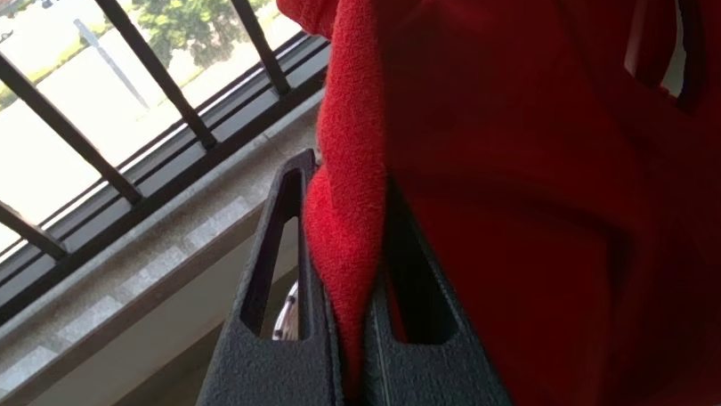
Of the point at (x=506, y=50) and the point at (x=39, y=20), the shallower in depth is the point at (x=506, y=50).
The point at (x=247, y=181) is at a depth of 82 cm.
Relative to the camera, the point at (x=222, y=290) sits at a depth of 87 cm.
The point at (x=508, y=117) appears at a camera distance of 13 cm.
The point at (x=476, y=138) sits 13 cm from the camera.
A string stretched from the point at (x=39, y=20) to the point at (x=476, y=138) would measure 61 cm.
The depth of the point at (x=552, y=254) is 14 cm.
